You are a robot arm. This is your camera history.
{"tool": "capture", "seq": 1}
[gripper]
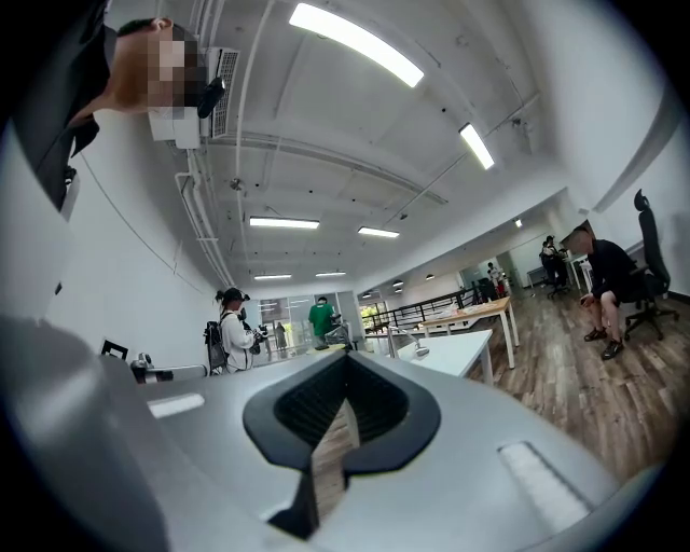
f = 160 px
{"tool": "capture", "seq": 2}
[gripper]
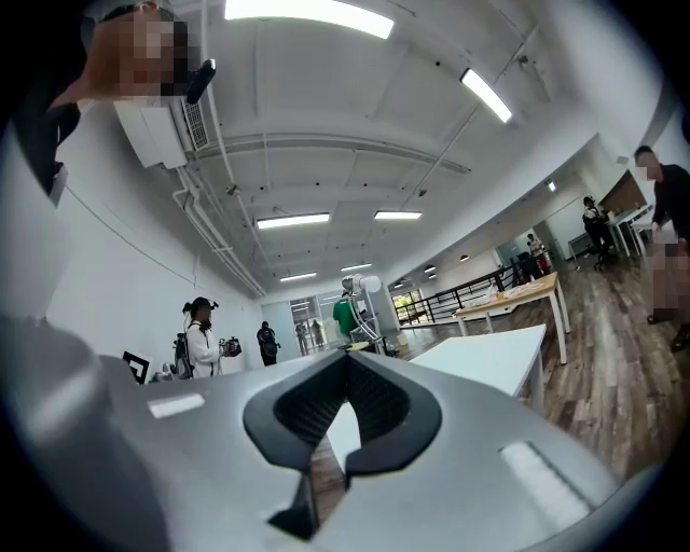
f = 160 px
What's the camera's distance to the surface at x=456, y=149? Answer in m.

2.39 metres

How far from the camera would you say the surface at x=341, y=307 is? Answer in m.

3.16 metres

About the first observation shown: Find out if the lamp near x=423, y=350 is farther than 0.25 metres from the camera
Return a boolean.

true

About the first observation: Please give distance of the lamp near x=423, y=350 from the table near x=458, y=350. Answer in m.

0.34 metres

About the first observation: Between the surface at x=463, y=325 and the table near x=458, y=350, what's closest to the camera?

the table near x=458, y=350

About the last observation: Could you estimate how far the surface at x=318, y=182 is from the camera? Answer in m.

2.88 metres

